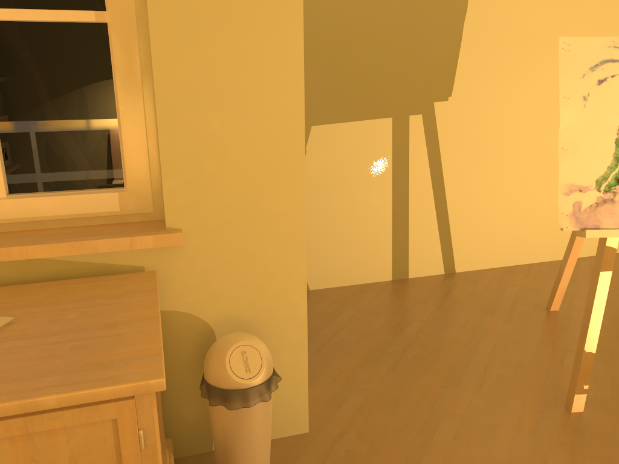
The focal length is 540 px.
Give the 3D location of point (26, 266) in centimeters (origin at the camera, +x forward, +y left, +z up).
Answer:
(160, 85, -10)

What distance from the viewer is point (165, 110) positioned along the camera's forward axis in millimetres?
1603

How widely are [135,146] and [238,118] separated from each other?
0.35 meters

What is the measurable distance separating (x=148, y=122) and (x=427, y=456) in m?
1.50

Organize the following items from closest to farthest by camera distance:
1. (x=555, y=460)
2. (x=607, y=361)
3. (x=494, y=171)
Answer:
(x=555, y=460) → (x=607, y=361) → (x=494, y=171)

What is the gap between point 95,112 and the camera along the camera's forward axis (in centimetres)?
169

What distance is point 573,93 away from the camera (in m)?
2.00

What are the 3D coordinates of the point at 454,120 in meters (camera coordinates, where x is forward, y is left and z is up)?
(3.45, -0.93, 0.72)

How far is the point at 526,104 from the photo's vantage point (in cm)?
357

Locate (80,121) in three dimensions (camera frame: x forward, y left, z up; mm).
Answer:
(1684, 719, 347)

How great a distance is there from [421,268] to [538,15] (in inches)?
70.7

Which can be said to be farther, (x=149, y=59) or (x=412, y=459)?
(x=412, y=459)

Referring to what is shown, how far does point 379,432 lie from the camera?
80.2 inches

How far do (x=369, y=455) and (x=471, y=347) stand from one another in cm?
100

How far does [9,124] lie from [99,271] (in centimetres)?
52

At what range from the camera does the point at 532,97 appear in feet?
11.7

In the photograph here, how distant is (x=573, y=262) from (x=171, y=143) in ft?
7.48

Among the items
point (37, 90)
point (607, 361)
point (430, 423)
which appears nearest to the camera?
point (37, 90)

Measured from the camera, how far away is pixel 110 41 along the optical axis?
5.38 ft

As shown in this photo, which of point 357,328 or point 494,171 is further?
point 494,171

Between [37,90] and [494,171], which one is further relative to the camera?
[494,171]

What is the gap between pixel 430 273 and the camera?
3.69 meters

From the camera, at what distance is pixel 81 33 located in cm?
162
